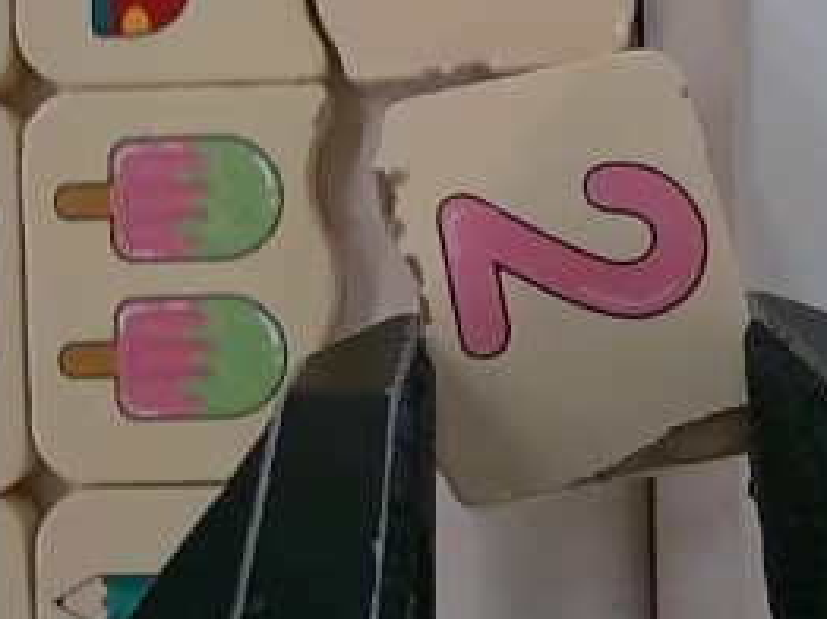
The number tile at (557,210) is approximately 25 millimetres in width.
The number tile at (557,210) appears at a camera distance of 99 millimetres.
